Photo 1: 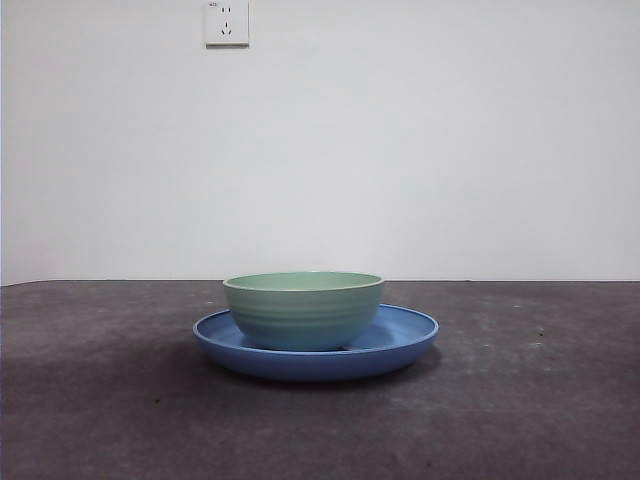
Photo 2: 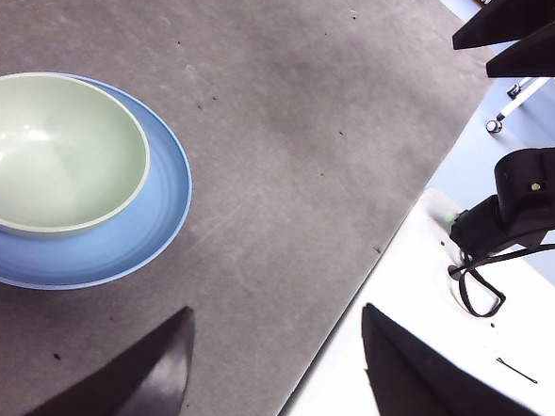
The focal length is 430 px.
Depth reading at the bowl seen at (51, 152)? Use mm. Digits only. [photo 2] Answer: 332
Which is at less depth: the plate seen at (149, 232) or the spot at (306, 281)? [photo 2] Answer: plate seen at (149, 232)
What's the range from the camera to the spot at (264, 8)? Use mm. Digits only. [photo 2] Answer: 608
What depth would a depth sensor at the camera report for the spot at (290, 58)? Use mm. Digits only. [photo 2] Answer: 579
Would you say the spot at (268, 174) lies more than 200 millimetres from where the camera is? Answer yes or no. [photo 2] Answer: Yes
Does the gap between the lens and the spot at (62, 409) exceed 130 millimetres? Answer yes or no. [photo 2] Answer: No
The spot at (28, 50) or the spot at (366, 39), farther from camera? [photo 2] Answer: spot at (366, 39)
